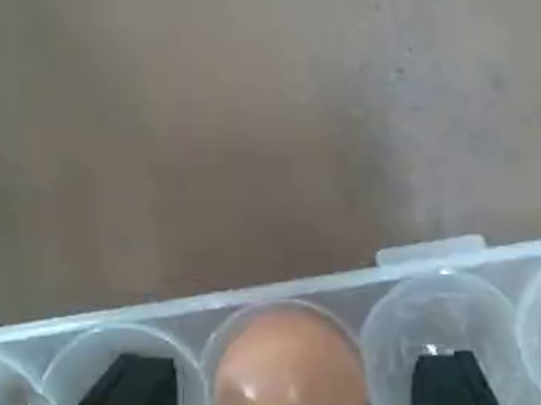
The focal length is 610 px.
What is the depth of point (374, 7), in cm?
20.0
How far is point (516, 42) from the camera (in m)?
0.20
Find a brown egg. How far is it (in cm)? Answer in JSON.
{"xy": [289, 380], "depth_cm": 15.9}
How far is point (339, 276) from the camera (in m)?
0.17
